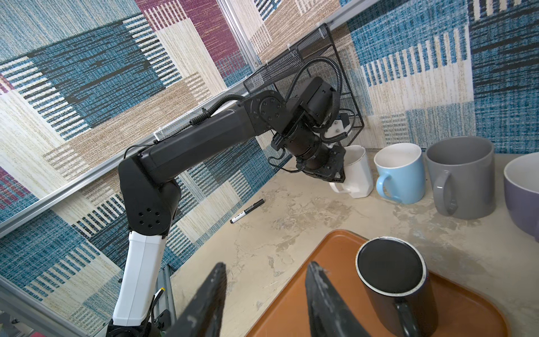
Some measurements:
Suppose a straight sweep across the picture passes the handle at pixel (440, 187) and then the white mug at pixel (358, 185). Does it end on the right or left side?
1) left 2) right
1)
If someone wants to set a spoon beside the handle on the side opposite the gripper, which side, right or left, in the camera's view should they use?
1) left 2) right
2)
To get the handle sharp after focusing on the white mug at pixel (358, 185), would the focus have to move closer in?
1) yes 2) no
1)
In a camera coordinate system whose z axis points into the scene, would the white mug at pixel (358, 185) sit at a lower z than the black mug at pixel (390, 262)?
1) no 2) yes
1)
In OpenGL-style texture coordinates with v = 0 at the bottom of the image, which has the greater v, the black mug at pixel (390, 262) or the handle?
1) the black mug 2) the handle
2)
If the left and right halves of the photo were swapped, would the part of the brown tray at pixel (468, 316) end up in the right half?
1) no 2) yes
1)
